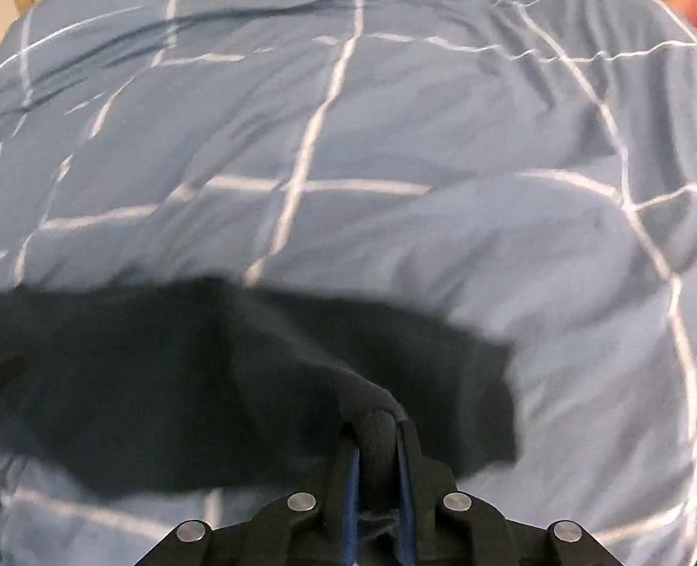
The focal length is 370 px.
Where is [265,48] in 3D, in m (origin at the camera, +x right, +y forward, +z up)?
(-0.120, 0.427, 0.333)

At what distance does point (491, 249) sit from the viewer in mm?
252

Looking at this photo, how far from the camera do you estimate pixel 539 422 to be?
190 millimetres

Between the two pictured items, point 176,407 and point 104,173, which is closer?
point 176,407

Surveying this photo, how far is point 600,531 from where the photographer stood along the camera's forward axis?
0.463 ft

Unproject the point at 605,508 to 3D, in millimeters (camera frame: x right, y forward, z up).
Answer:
(157, 149, -134)

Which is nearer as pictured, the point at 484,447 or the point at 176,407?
the point at 484,447

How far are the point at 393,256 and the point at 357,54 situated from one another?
0.970 feet

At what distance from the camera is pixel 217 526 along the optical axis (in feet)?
0.570

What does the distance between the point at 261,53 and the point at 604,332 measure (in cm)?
49.0

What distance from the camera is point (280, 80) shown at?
0.356 m

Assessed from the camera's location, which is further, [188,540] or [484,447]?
[484,447]

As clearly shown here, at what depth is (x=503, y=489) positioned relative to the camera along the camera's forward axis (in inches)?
6.77

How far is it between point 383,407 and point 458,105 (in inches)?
13.33

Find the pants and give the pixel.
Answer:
[231, 375]

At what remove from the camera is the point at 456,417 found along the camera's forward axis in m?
0.173

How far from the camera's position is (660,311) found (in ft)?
0.659

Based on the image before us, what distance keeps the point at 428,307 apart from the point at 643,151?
343mm
